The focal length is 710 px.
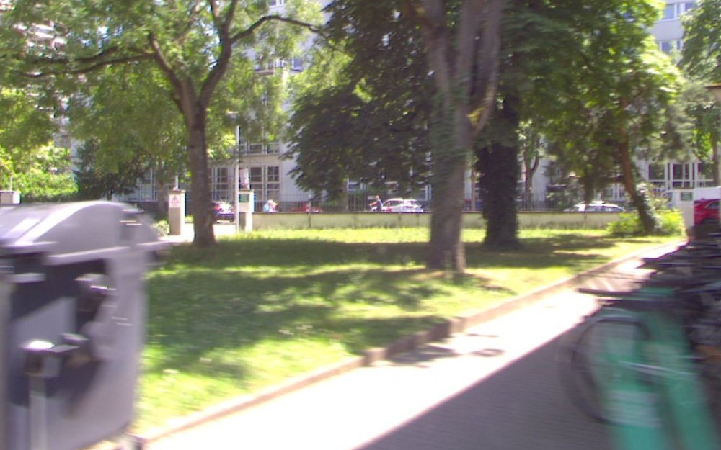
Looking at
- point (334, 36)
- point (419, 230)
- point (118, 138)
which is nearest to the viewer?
point (334, 36)

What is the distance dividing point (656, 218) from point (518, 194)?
810 cm

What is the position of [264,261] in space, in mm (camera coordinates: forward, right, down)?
(14083, -1911, 674)

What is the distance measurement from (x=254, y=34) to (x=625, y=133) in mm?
12436

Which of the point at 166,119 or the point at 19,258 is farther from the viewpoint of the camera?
the point at 166,119

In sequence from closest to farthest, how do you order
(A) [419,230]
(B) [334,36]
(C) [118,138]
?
(B) [334,36]
(C) [118,138]
(A) [419,230]

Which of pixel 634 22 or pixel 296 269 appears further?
pixel 634 22

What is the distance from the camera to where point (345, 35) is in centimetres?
1917

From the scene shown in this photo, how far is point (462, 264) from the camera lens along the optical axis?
11565 mm

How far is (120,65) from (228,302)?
11.7 metres

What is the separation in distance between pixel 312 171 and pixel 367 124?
3760mm

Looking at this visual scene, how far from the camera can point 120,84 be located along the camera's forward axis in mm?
18807

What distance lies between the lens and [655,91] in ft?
71.8

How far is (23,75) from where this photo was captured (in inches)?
618

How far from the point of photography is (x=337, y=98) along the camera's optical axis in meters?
19.6

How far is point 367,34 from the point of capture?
1788cm

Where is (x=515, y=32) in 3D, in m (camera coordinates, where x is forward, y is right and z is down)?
(14.68, 3.27, -3.89)

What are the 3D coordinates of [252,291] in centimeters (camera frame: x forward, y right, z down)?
(960, -146, 86)

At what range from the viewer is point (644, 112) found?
2093cm

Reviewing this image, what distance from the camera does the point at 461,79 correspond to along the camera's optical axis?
11357mm

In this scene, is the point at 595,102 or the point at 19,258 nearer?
the point at 19,258

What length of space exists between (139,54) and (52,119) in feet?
16.6

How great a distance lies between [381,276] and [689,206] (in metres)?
22.8
